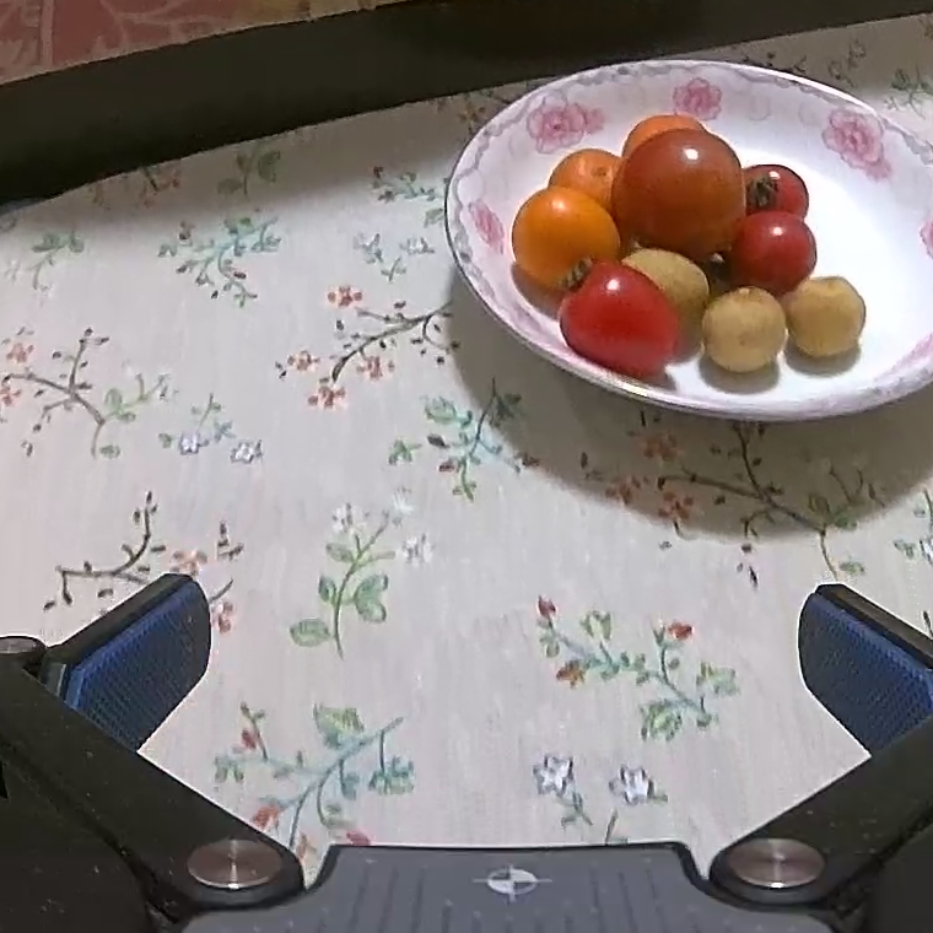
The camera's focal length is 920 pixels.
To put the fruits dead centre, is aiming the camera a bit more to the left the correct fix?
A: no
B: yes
A
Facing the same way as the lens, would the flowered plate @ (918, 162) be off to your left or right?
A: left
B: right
B
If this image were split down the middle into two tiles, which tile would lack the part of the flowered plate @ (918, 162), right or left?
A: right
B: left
B
